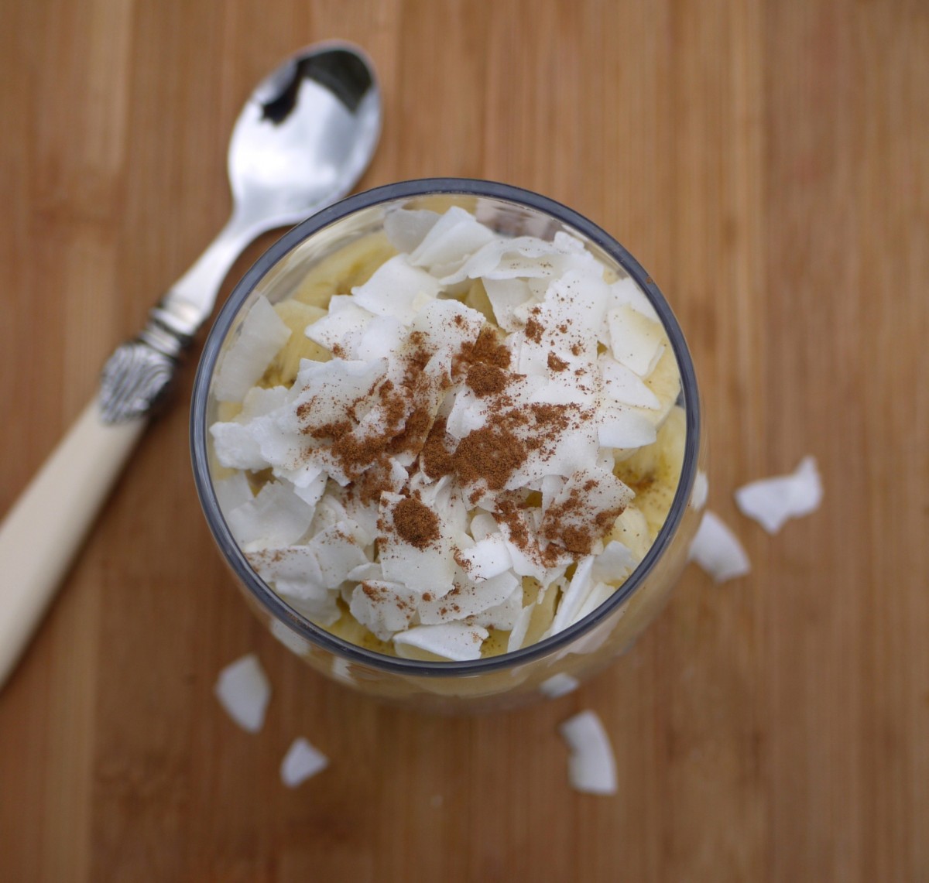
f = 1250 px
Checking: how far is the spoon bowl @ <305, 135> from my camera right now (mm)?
264

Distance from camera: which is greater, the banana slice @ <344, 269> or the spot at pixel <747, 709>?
spot at pixel <747, 709>

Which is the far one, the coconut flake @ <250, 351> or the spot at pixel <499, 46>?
spot at pixel <499, 46>

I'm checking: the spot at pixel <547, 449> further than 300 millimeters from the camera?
no

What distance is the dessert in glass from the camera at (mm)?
194

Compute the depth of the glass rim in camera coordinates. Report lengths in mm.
209

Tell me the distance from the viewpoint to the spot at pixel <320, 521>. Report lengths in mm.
194

